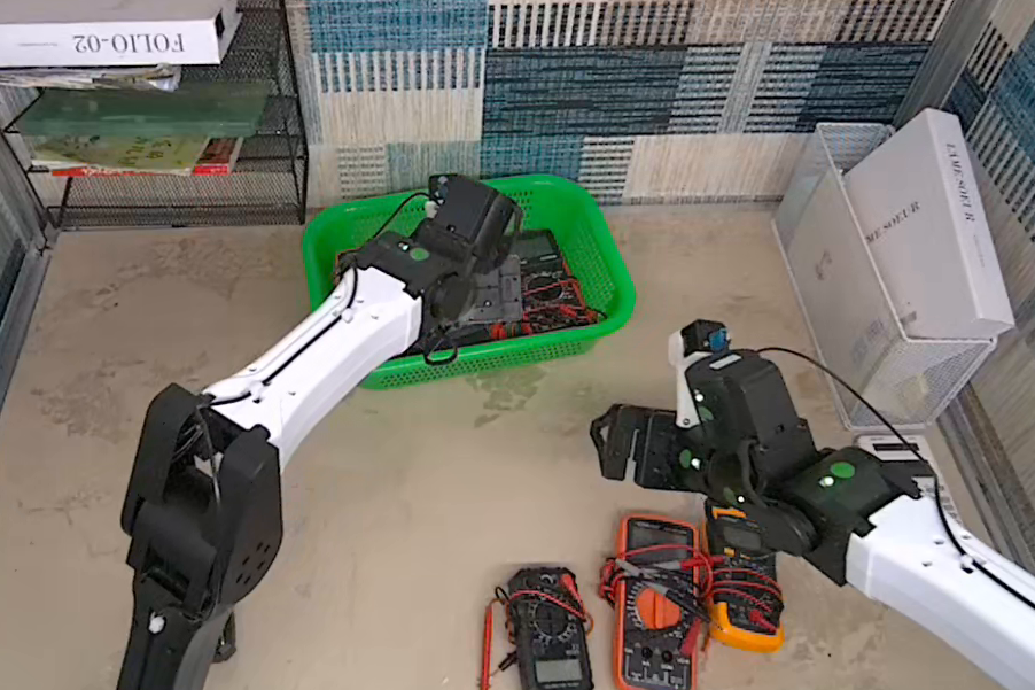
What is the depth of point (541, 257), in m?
1.14
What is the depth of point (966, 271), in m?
0.87
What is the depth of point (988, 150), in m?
1.02
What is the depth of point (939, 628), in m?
0.52
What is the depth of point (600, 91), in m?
1.13
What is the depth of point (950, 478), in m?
0.97
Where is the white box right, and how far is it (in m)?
(920, 194), 0.962 m
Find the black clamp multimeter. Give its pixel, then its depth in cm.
(547, 605), 83.9 cm
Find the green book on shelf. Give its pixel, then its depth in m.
(67, 116), 0.983 m
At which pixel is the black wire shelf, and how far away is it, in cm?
(125, 100), 101.5 cm
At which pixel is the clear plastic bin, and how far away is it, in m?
(881, 375), 0.950 m
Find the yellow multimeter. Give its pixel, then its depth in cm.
(746, 595), 84.2 cm
